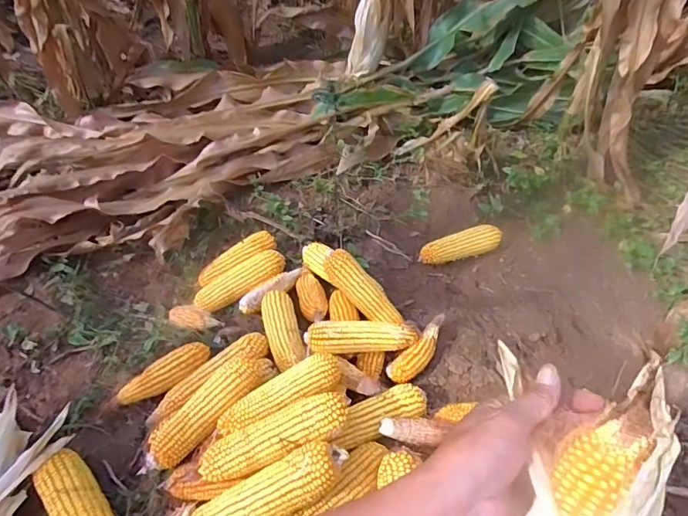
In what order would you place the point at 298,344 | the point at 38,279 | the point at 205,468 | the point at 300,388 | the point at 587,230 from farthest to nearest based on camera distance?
the point at 587,230, the point at 38,279, the point at 298,344, the point at 300,388, the point at 205,468

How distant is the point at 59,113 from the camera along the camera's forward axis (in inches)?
65.99

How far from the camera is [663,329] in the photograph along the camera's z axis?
99.0 cm

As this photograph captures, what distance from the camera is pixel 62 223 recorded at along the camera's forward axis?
1.02 m

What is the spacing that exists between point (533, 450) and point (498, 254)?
87.0 centimetres

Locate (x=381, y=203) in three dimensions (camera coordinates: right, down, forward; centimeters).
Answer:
(9.3, -13.6, 116.1)

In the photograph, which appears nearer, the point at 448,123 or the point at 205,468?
the point at 205,468

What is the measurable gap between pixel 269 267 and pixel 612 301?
2.541 feet

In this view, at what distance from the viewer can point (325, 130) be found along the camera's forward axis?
1.33 metres

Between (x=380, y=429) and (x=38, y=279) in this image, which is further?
(x=38, y=279)

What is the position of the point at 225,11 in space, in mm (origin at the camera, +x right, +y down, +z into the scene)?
(-387, -806, 1520)

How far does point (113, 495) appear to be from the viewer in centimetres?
67.7

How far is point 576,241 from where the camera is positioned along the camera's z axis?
1.16m

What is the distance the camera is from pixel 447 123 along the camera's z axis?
3.995ft

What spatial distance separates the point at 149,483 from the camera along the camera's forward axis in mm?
679

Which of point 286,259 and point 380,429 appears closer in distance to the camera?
point 380,429

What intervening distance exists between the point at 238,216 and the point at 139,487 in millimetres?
595

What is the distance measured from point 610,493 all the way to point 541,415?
0.06m

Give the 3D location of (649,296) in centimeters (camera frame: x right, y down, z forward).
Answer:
(69.5, 8.7, 105.5)

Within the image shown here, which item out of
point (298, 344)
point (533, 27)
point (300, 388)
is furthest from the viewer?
point (533, 27)

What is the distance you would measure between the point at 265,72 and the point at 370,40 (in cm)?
34.1

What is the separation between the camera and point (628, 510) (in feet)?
0.90

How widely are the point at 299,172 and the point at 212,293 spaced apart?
0.44 metres
